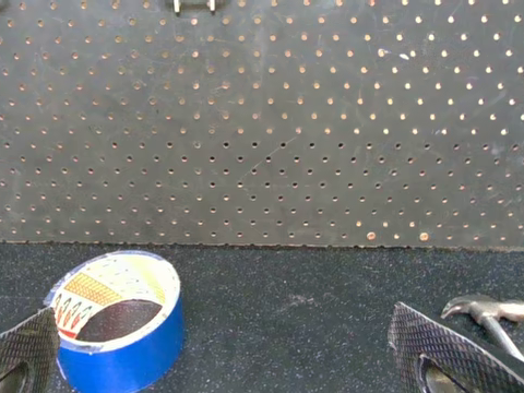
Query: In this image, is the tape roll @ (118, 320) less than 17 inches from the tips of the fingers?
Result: yes
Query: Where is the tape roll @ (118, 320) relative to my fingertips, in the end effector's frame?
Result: left by 3.4 inches, down by 5.7 inches and forward by 5.1 inches
